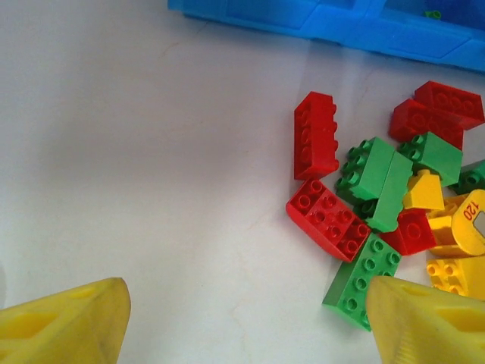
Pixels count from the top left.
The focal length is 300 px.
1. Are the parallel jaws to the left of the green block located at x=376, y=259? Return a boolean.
True
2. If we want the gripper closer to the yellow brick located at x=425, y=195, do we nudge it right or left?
right
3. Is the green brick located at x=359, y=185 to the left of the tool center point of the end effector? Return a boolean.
False
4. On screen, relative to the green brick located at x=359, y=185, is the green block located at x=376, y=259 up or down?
down
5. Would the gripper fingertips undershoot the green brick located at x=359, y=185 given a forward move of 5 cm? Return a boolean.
True
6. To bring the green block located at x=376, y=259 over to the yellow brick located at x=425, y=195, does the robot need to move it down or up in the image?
up
